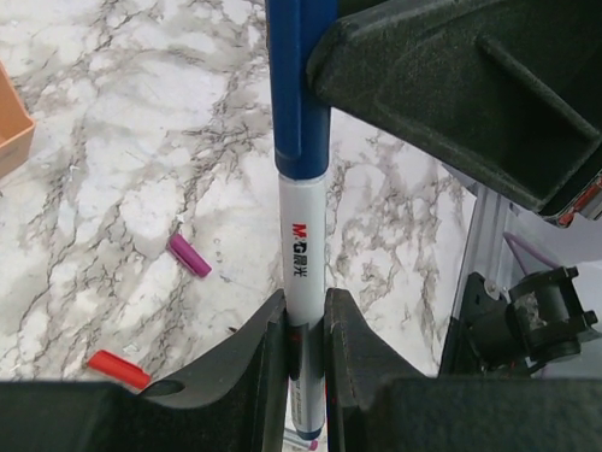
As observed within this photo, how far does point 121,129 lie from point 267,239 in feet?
0.53

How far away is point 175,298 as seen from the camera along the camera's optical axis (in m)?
0.38

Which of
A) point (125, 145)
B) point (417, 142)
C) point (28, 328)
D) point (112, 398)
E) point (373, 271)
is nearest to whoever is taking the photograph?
point (112, 398)

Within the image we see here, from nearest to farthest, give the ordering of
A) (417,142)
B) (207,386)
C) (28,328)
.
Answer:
(207,386), (417,142), (28,328)

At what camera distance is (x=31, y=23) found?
429 mm

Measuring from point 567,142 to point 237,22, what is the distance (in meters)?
0.55

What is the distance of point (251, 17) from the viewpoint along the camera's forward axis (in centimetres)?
61.5

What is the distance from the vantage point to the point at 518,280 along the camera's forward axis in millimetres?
673

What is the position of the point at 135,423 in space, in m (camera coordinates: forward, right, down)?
(0.038, -0.013, 0.016)

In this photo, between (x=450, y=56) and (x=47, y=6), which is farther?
(x=47, y=6)

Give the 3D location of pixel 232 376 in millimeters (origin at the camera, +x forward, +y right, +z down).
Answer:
(79, -11, 25)

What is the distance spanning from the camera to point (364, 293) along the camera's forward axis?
0.49 meters

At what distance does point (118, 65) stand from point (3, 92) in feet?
0.48

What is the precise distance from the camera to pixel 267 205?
47.9 centimetres

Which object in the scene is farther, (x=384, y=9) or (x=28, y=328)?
(x=28, y=328)

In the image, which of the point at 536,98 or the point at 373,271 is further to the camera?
the point at 373,271

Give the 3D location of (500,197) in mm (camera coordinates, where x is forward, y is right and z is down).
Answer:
(762, 330, -48)

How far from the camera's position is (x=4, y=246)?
330 mm

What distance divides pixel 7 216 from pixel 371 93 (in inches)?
13.24

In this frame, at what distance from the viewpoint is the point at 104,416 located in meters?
0.03

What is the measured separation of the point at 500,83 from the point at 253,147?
418 millimetres

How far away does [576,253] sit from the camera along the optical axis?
2.512ft

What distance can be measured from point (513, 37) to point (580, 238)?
77.9 centimetres
